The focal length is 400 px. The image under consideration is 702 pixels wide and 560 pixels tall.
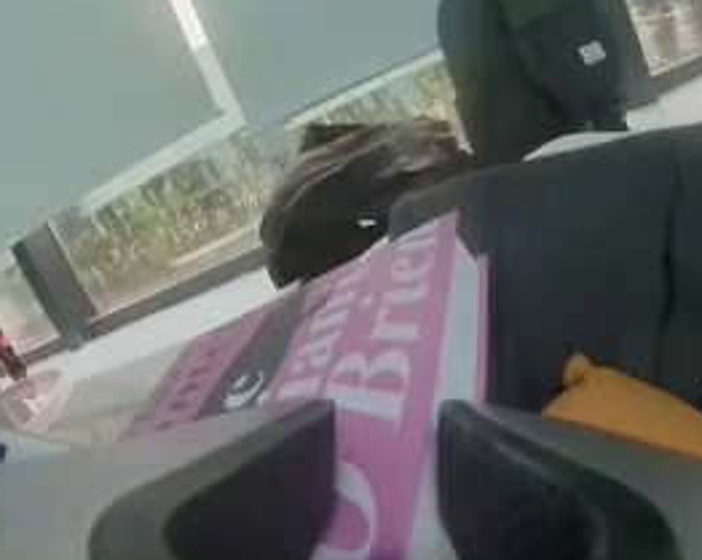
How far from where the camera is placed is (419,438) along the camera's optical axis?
0.359 ft

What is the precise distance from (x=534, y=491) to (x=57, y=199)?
1.185 m

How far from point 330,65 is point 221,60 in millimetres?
270

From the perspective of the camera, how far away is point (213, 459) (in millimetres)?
78

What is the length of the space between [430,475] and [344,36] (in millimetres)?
967

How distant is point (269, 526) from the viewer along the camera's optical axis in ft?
0.282

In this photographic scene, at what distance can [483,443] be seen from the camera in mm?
87

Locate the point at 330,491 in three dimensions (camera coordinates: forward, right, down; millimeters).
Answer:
(110, -6, 59)

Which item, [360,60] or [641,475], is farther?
[360,60]

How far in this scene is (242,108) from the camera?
89.1 cm

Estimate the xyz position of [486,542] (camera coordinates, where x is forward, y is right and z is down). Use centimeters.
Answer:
(8.7, 3.0, 6.3)

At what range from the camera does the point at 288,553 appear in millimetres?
93

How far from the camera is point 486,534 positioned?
87mm

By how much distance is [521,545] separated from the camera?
0.075 meters

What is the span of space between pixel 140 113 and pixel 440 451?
3.448 feet
